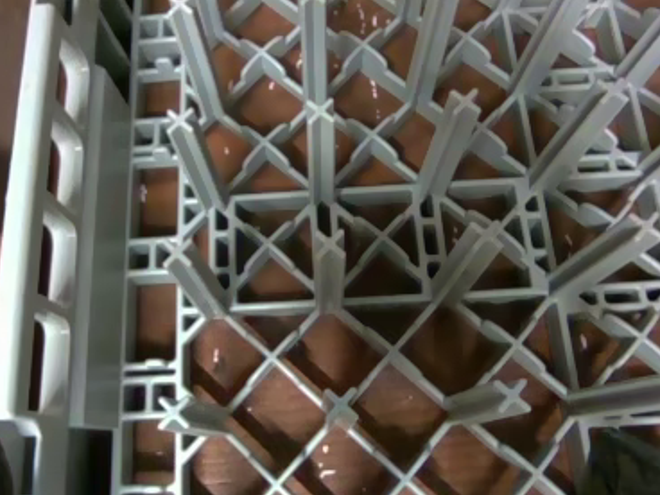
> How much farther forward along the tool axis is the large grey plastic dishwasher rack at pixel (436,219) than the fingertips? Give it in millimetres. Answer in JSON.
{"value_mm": 192}
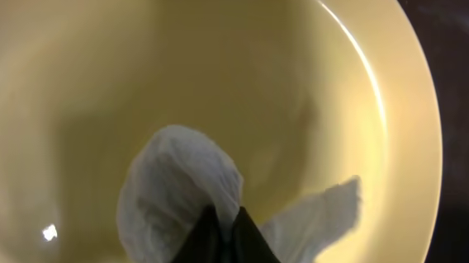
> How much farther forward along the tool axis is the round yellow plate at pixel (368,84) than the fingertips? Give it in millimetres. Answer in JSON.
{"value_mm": 40}
